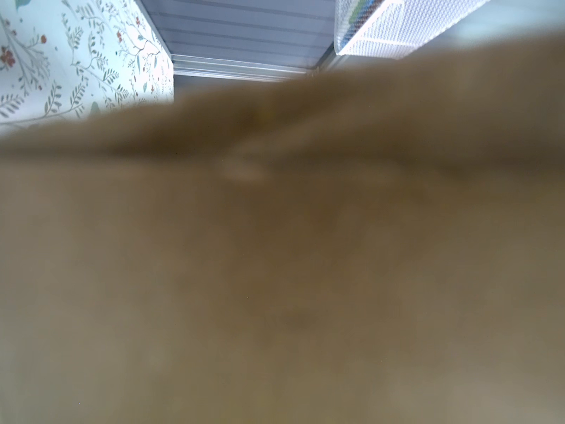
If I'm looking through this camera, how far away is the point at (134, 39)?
approximately 39.8 centimeters
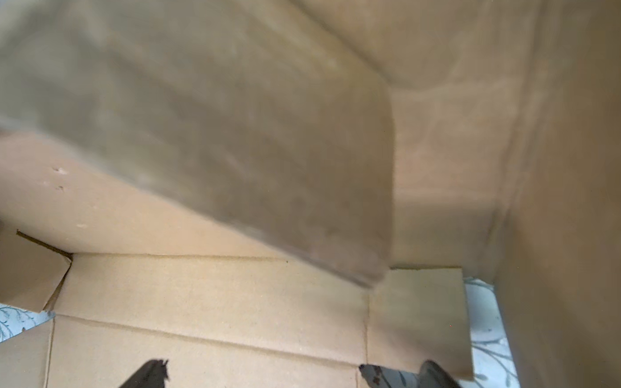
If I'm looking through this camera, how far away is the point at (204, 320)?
approximately 18.9 centimeters
